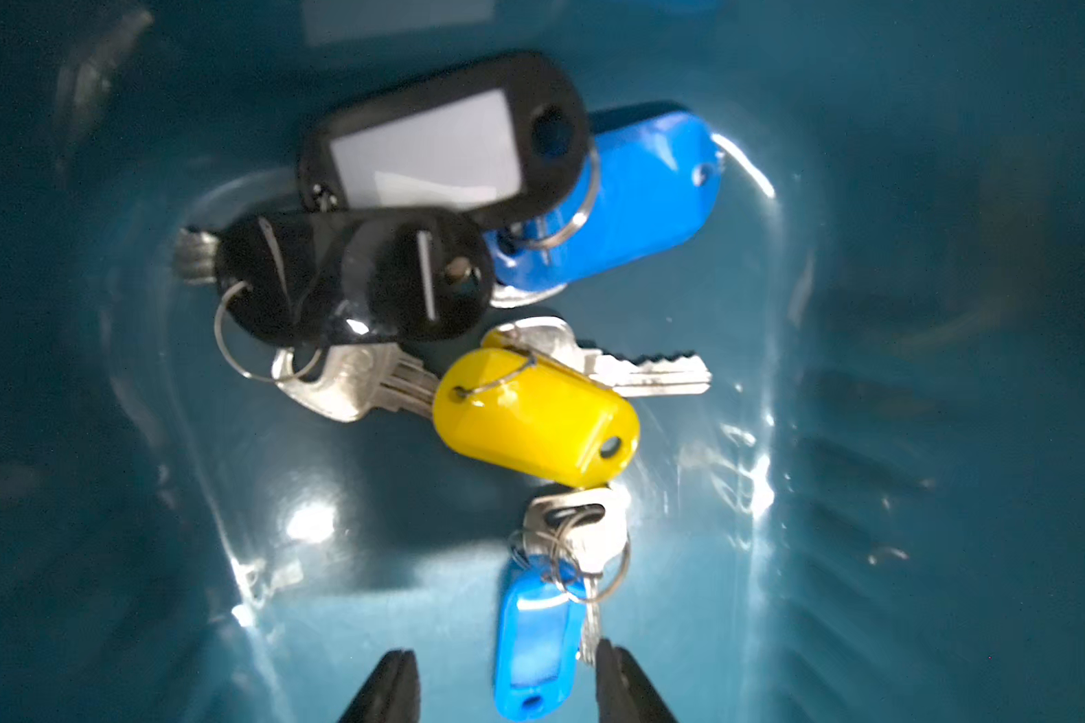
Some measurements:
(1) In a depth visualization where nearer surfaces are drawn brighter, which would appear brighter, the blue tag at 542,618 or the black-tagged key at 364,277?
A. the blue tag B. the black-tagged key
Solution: B
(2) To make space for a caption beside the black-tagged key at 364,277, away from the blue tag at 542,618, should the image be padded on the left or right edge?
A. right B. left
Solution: B
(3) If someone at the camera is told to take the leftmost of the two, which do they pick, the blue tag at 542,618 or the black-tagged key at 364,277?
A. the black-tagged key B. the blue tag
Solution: A
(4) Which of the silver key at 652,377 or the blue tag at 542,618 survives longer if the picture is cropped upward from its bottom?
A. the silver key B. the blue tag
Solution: A
